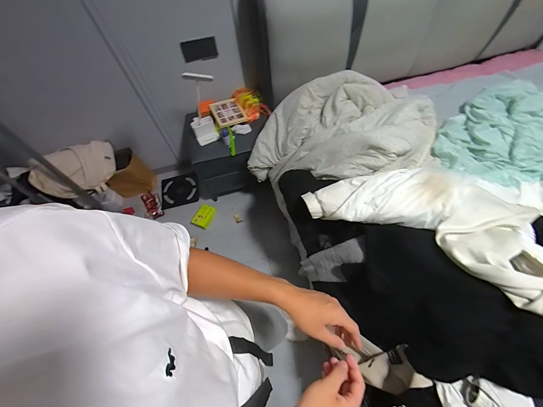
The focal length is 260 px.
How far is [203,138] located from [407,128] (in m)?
1.050

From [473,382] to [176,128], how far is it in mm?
1772

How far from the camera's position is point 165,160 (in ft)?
6.355

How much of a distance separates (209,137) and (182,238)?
1218 mm

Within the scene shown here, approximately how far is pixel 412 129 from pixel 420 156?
0.474ft

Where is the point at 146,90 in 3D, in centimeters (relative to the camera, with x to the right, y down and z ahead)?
(-66.3, -60.3, 136.3)

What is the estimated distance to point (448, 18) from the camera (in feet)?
4.594

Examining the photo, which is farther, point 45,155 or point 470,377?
point 45,155

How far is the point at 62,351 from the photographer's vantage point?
16.4 centimetres

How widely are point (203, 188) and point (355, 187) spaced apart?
1.230 metres

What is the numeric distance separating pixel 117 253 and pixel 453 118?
173.4 cm

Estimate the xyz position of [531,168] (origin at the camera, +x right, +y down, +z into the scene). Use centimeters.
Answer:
(121.0, -16.1, 119.5)

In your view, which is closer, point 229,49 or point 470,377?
point 470,377

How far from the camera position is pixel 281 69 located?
4.815 ft

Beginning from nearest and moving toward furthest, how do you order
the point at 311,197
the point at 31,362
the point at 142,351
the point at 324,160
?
the point at 31,362, the point at 142,351, the point at 311,197, the point at 324,160

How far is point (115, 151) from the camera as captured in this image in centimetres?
167.2

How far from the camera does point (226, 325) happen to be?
1.718 feet

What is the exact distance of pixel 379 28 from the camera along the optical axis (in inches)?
53.27

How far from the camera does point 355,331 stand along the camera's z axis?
45.6 centimetres

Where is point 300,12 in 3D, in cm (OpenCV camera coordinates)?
(14.2, -93.9, 126.2)

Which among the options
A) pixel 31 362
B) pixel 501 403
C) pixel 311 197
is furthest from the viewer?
pixel 311 197

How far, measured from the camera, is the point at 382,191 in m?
0.881

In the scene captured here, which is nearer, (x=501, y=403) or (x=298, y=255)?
(x=501, y=403)
